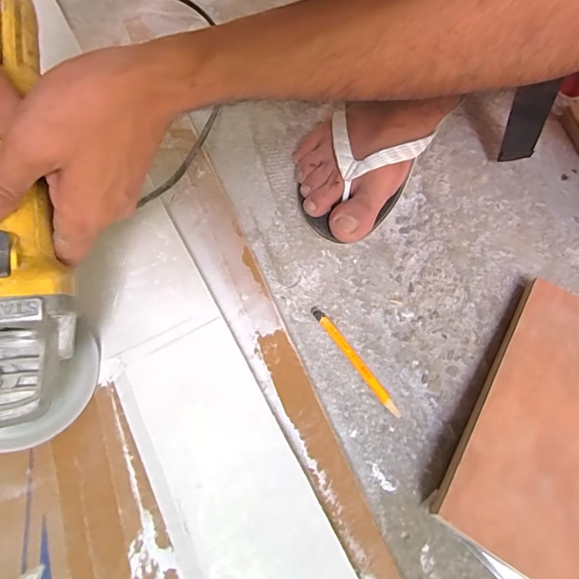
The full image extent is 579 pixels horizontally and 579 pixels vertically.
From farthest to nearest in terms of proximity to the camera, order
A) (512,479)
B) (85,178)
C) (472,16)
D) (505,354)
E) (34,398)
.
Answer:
(505,354)
(512,479)
(34,398)
(85,178)
(472,16)

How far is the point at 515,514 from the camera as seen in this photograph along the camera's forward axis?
279 mm

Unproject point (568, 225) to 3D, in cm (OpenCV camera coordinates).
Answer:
(26.1, -6.1, 40.0)

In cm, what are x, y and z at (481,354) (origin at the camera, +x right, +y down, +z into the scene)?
(15.3, 5.1, 34.8)

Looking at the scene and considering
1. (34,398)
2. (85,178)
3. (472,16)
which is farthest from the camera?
(34,398)

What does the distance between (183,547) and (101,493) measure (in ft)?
0.22

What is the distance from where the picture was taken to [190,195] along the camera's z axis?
415mm

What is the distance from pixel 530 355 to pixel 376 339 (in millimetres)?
114

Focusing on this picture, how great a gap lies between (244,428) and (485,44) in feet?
0.89

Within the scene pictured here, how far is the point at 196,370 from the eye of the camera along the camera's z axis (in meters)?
0.33

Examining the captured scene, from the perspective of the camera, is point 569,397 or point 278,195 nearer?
point 569,397

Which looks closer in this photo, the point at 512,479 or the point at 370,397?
the point at 512,479

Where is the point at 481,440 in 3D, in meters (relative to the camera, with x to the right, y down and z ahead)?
(0.129, 0.100, 0.297)

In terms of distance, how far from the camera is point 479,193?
1.347ft

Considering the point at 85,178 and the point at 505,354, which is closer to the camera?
the point at 85,178

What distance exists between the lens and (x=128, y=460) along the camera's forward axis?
31.3 cm

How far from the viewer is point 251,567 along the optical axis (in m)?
0.28

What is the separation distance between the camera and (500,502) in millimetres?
282

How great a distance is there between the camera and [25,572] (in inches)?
11.28

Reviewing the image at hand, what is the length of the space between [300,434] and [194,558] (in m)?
0.10

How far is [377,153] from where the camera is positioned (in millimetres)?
373

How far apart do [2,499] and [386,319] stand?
299mm

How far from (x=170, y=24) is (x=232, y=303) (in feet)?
1.39
